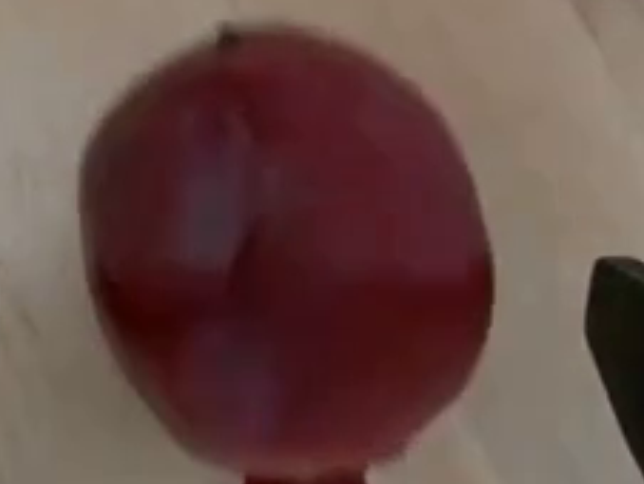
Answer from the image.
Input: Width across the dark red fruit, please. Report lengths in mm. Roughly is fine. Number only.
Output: 44
